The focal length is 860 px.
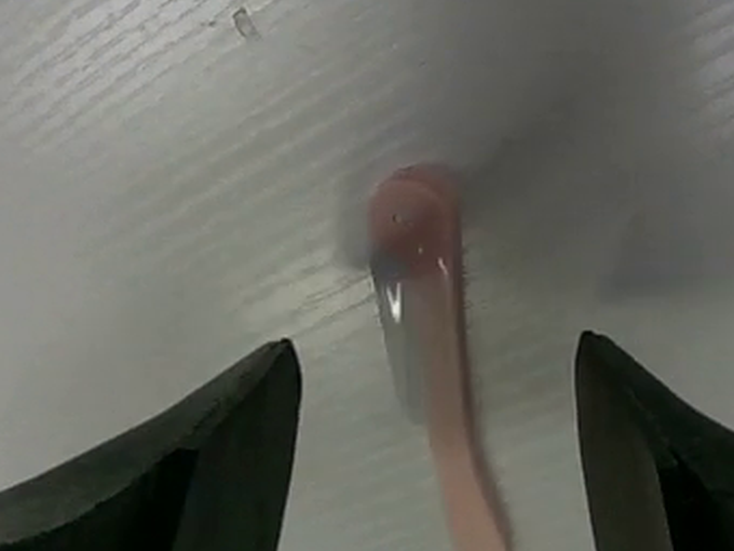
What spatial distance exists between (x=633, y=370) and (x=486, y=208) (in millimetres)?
51

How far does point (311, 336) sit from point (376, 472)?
0.125ft

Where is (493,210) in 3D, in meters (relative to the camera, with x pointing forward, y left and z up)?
(0.162, -0.024, 0.012)

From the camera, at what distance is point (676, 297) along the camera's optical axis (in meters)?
0.165

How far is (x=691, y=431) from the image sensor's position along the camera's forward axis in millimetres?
96

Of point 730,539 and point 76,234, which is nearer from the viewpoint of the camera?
point 730,539

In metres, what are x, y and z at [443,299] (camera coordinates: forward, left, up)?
(0.168, -0.015, -0.005)

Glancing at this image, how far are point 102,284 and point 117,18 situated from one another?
0.059 m

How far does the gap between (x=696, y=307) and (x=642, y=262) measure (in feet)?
0.049

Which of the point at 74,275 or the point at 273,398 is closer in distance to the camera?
the point at 273,398

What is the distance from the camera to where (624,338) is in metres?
0.170

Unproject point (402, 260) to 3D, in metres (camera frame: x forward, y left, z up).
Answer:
(0.167, -0.007, 0.003)

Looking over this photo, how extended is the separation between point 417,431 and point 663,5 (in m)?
0.104

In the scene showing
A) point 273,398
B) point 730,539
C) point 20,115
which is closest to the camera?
point 730,539

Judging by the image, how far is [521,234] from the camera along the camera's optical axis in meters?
0.163

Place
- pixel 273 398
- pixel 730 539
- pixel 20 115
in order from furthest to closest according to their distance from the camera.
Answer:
pixel 20 115 → pixel 273 398 → pixel 730 539

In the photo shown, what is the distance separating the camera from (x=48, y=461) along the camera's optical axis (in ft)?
0.731

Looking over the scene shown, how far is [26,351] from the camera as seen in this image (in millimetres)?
208

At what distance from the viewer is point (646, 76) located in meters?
0.147

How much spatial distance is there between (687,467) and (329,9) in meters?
0.106

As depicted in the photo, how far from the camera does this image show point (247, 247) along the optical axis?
0.182 m

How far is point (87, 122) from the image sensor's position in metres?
0.177

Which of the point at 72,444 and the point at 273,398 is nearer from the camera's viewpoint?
the point at 273,398
